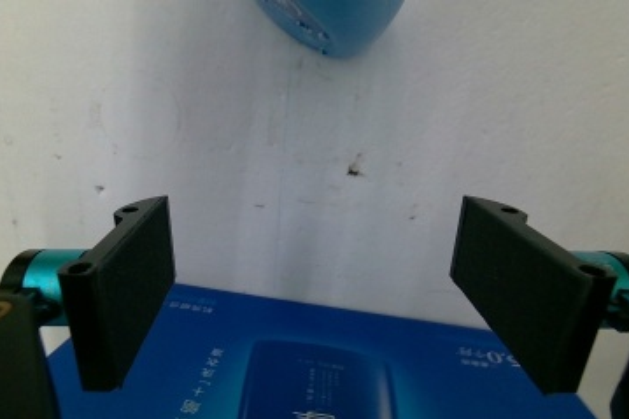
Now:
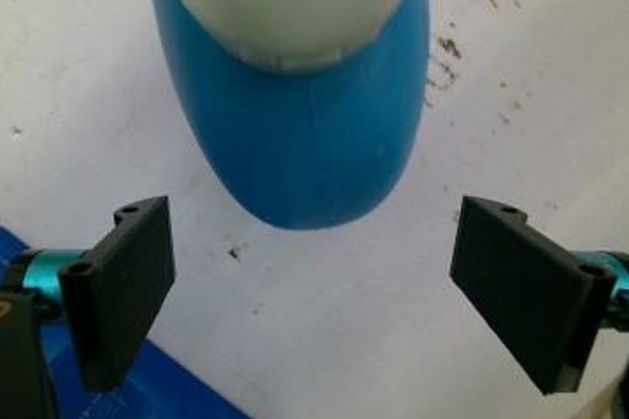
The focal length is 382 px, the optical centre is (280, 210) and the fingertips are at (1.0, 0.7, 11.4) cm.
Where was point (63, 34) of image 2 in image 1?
[79, 76]
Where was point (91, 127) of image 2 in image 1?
[152, 141]
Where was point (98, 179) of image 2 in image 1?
[188, 184]
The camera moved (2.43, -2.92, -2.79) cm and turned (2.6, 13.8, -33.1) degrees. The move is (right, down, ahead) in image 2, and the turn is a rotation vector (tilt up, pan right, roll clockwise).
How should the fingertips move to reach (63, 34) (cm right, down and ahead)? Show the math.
Match in image 1: (79, 76)
Lens distortion: small
Without the rotation = (79, 76) rotated by (-2.6, -13.8, 33.1) degrees = (77, -48)
Parallax in y = -48 - 34 = -82 px
Pixels from centre = -48 - 210 = -258 px
Depth = (focal length * move down - pixels from centre * move ahead) / parallax = (382 * (-2.92) - (-258) * (-2.79)) / (-82) = (-1115.44 - 719.82) / (-82) = -1835.26 / (-82) = 22.4 cm
Right of the camera: about -12.9 cm
Down from the camera: about -10.5 cm
From the fingertips = (right, down, depth) - fingertips = (-12.9, -10.5, 22.4) - (1.0, 0.7, 11.4) = (-13.9, -11.2, 11.0) cm
Between the fingers? no
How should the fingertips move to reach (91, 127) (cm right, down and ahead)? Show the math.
Match in image 1: (152, 141)
Lens distortion: small
Without the rotation = (152, 141) rotated by (-2.6, -13.8, 33.1) degrees = (108, 61)
Parallax in y = 61 - 127 = -66 px
Pixels from centre = 61 - 210 = -149 px
Depth = (focal length * move down - pixels from centre * move ahead) / parallax = (382 * (-2.92) - (-149) * (-2.79)) / (-66) = (-1115.44 - 415.71) / (-66) = -1531.15 / (-66) = 23.2 cm
Right of the camera = (x - centre x) * depth / focal length = (91 - 280) * 23.2 / 382 = -11.5 cm
Down from the camera = (y - centre y) * depth / focal length = (127 - 210) * 23.2 / 382 = -5.0 cm
From the fingertips = (right, down, depth) - fingertips = (-11.5, -5.0, 23.2) - (1.0, 0.7, 11.4) = (-12.5, -5.7, 11.8) cm
Between the fingers? no
